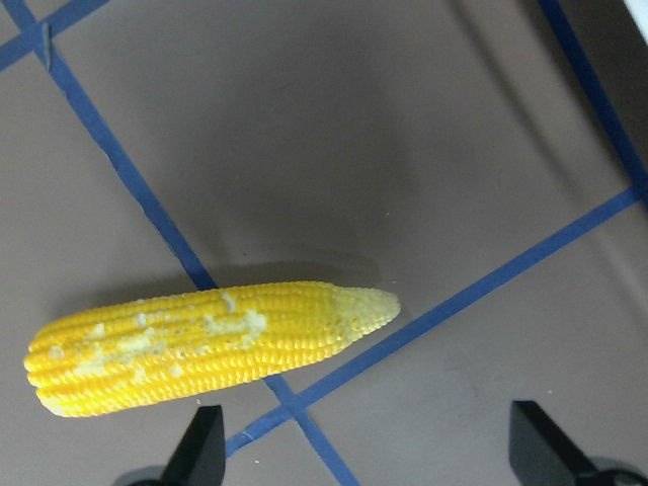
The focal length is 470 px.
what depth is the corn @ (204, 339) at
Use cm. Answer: 22.2
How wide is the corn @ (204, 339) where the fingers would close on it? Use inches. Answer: 1.9
